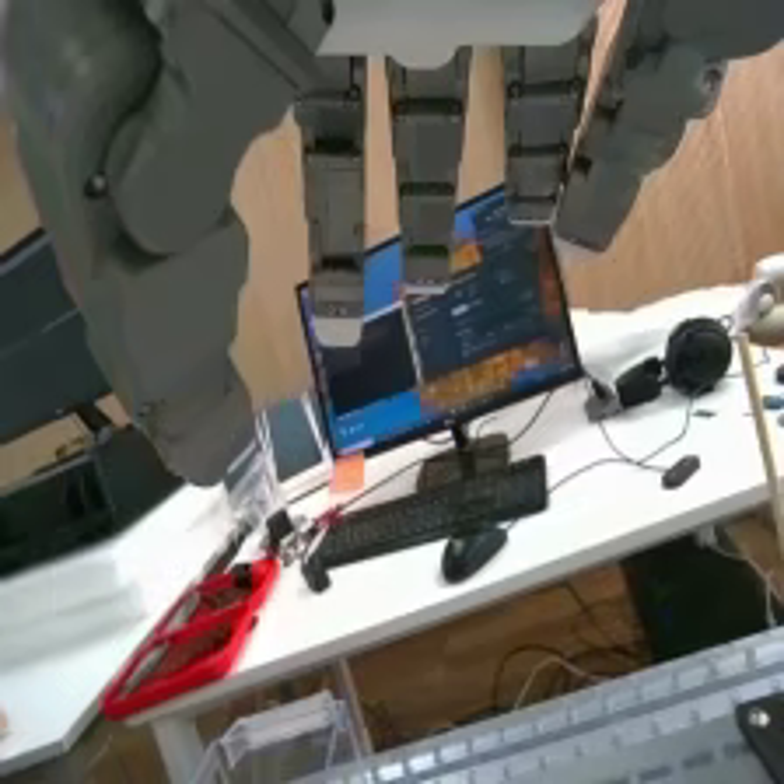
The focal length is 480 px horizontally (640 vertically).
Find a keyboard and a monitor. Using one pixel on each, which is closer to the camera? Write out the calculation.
Keyboard: at (516, 491), depth ≈ 80.6 cm
Monitor: at (502, 334), depth ≈ 97.0 cm
Comparison: 80.6 < 97.0
Closer: keyboard
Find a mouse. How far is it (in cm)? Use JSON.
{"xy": [463, 558], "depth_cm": 67.1}
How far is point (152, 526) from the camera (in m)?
1.069
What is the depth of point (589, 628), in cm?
165.9
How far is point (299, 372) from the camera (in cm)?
283.0
